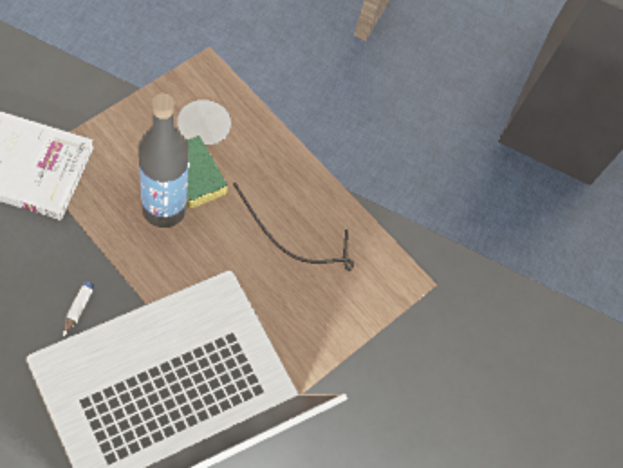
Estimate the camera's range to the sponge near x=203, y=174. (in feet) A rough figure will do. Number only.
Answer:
5
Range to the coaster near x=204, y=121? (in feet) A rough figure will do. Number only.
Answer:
5
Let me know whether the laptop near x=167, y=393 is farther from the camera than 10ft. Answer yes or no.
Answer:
no
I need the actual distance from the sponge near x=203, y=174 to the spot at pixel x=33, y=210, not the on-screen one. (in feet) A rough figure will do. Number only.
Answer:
1
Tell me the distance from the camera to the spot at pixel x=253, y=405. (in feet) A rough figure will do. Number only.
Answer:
4
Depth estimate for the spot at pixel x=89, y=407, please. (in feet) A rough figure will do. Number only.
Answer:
4
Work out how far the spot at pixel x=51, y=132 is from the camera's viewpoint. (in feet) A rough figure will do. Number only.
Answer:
5
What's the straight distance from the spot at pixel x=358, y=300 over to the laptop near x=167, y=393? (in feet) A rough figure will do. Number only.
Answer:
1
